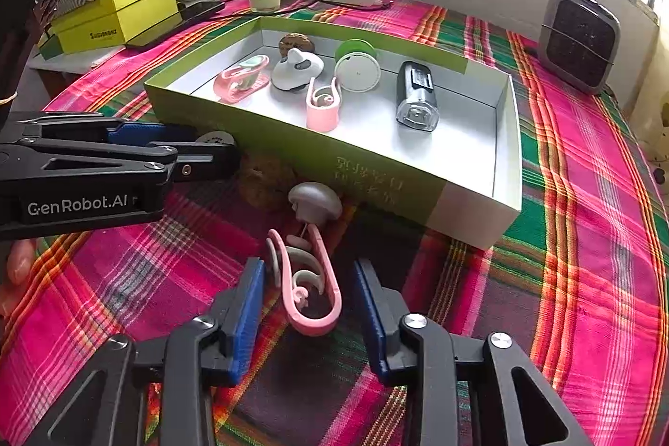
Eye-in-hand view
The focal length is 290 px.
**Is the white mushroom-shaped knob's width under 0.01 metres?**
no

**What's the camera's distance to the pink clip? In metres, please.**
0.118

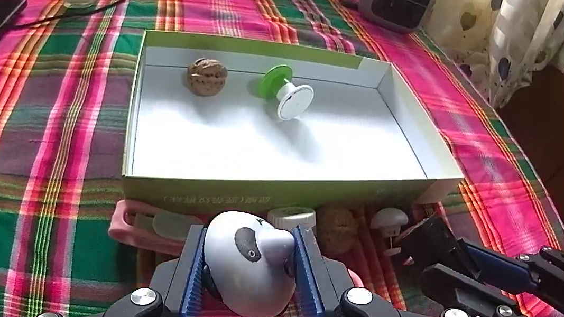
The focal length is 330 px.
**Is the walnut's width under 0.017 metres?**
no

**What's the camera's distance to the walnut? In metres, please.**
0.236

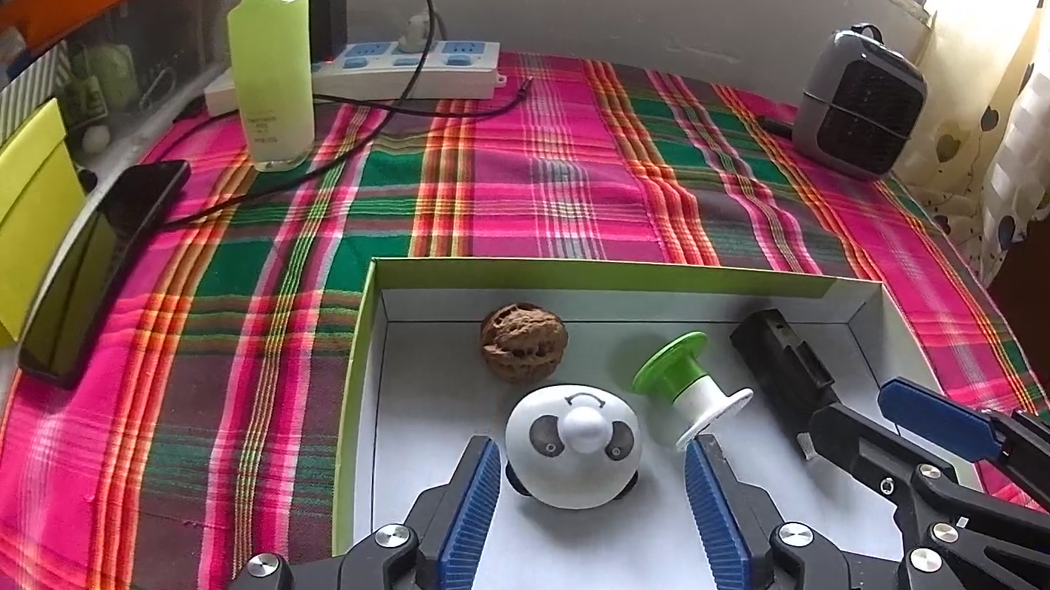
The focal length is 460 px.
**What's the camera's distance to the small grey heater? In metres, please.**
0.309

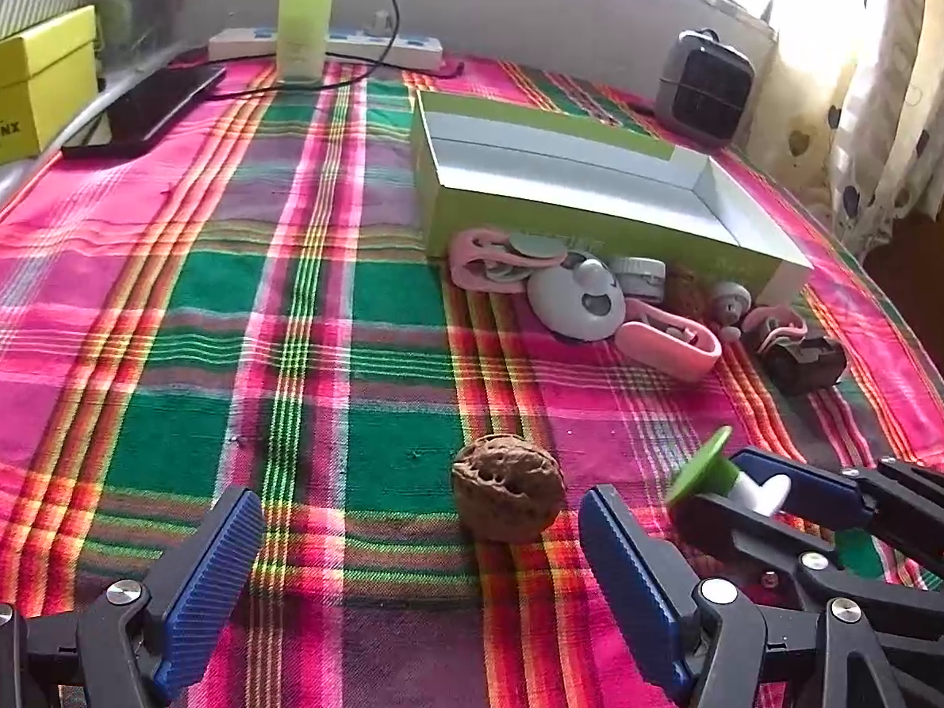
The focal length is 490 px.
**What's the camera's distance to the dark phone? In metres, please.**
0.282

